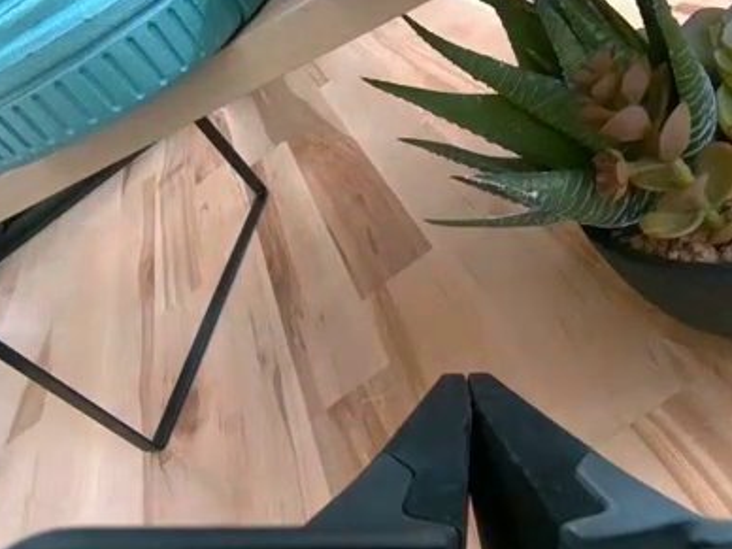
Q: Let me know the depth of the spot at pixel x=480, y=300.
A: 26.3 cm
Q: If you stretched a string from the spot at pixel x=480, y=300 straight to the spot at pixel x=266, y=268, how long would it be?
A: 16.2 cm
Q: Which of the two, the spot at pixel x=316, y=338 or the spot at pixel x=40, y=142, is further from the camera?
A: the spot at pixel x=316, y=338
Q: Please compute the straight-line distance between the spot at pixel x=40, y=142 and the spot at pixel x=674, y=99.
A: 13.6 cm
